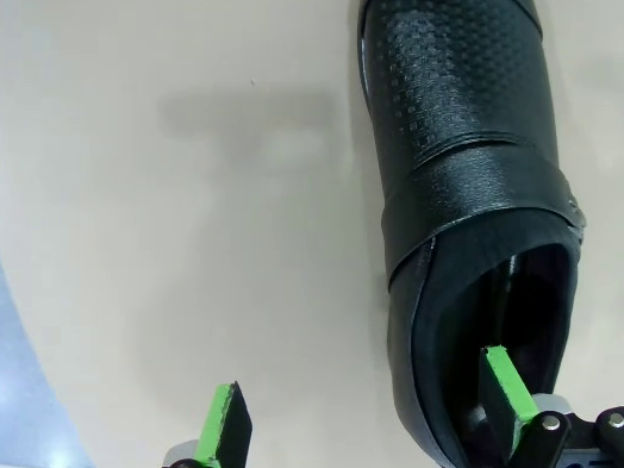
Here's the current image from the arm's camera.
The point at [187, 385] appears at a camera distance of 23.6 centimeters.
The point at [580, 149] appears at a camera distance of 20.2 centimeters.
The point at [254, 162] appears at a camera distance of 20.0 centimeters.
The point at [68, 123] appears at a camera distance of 19.0 centimeters.
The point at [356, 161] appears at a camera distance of 20.1 centimeters.
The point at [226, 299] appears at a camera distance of 22.0 centimeters.
